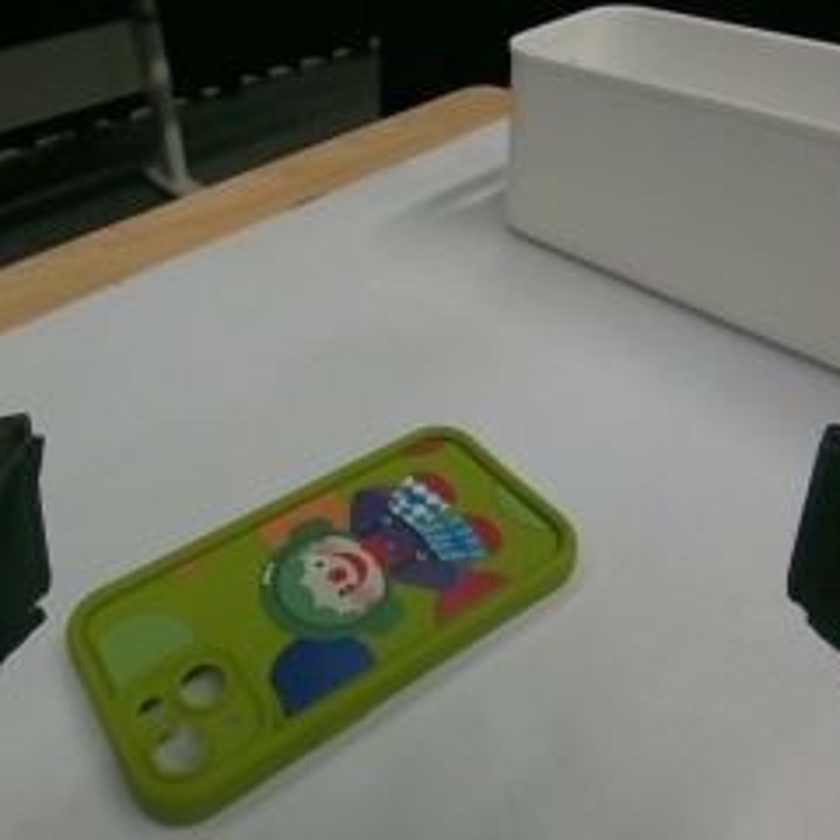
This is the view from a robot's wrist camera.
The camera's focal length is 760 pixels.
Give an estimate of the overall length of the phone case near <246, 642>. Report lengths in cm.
14.8
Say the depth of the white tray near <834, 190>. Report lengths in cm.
27.5
